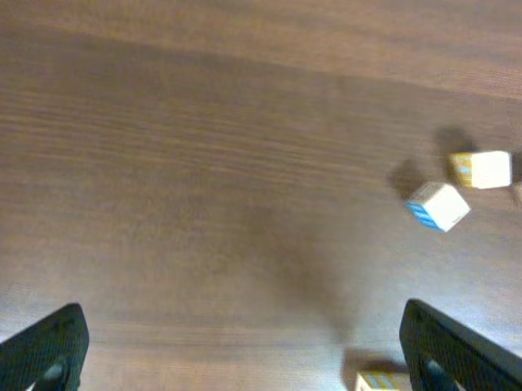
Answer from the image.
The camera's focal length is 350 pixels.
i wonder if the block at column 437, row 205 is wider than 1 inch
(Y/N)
Y

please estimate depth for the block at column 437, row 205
30.7 centimetres

